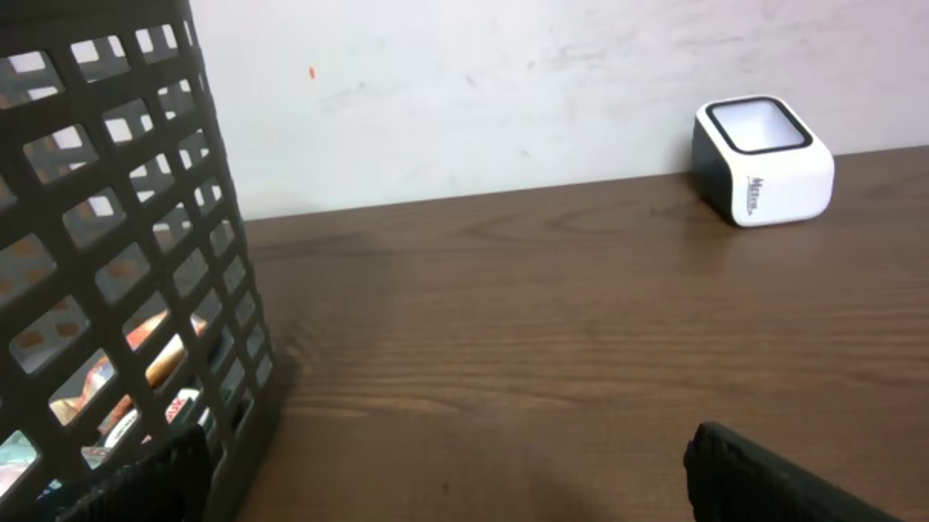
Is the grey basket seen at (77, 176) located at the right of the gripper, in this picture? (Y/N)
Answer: N
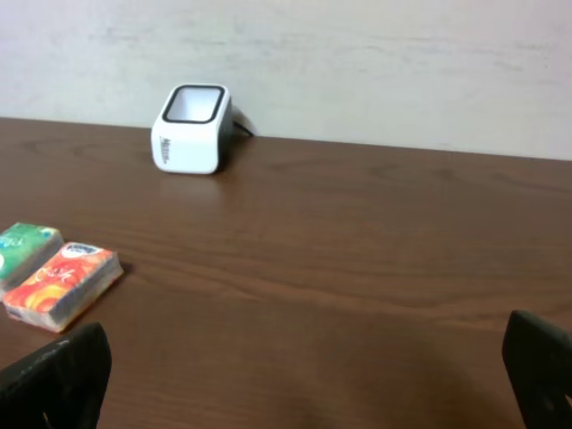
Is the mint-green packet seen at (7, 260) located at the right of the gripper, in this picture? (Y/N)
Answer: N
